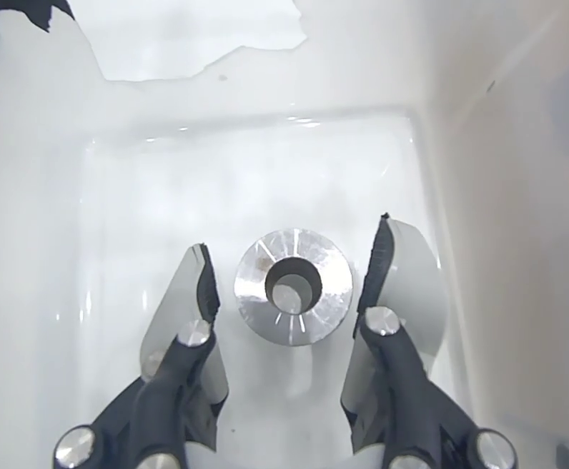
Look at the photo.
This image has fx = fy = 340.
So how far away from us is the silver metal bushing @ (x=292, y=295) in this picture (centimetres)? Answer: 11.7
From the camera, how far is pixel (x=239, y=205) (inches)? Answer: 6.6
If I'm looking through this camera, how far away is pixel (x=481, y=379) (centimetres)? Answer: 13.6
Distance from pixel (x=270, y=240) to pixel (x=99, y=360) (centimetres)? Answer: 10.4
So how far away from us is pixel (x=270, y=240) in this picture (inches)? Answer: 4.5
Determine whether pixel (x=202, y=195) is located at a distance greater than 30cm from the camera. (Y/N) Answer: N
